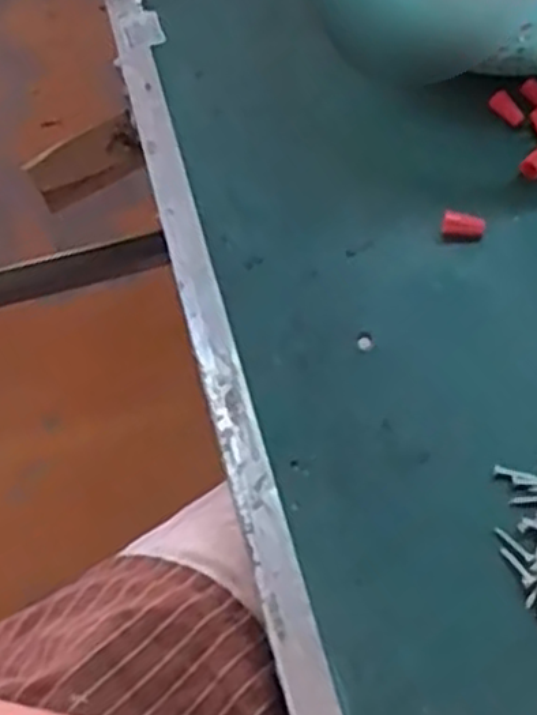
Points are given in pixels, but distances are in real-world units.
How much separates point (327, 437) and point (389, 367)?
0.047 m

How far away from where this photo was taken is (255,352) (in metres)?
0.467

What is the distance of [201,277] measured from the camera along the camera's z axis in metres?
0.489

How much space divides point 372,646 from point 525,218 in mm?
232

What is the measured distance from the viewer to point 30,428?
133.0 centimetres

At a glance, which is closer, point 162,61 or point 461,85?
point 461,85

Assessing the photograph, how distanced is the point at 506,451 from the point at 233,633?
15.0cm

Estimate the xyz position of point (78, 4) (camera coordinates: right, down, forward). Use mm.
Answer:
(-314, -579, 1450)

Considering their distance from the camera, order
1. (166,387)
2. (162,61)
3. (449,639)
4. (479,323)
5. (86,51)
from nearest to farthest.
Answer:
(449,639)
(479,323)
(162,61)
(166,387)
(86,51)

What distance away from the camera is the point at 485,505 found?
423 millimetres

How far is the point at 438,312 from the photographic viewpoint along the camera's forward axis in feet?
1.521

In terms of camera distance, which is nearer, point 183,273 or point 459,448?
point 459,448

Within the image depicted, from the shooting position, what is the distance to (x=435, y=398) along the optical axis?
0.447 meters

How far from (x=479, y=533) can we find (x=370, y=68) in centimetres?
27.6

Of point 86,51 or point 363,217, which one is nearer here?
point 363,217

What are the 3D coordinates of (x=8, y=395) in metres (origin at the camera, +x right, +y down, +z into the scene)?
(-0.360, 0.048, 1.323)

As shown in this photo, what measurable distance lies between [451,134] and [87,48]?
1120 mm

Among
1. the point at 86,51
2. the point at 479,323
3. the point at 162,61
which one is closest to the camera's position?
the point at 479,323

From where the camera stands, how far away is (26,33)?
1.481 metres

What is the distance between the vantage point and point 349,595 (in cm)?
41.8

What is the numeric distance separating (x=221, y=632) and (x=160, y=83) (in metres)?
0.323

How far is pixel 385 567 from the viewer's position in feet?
1.380

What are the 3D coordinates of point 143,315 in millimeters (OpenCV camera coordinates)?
(-169, -60, 1257)
